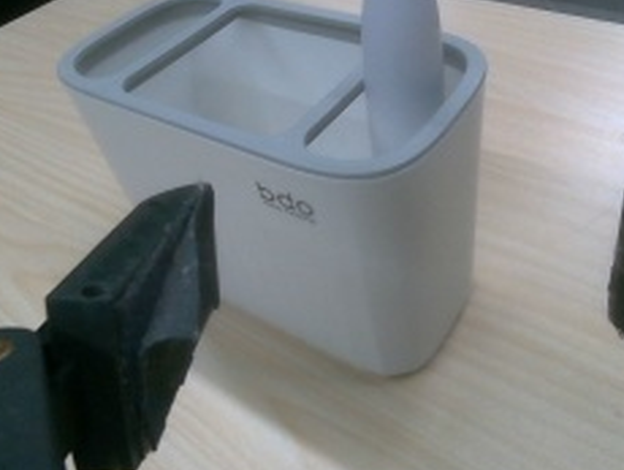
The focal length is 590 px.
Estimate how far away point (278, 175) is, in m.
0.167
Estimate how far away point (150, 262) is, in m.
0.074
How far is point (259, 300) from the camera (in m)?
0.239
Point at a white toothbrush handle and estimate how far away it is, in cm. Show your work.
Pixel: (402, 4)
Opposite edges: (365, 5), (435, 1)
Apparent span = sqrt((435 - 365)**2 + (5 - 1)**2) = 70 px
Real span ~ 1.9 cm
Distance = focal length * real span / apparent span = 590 * 1.9 / 70 = 16.0 cm
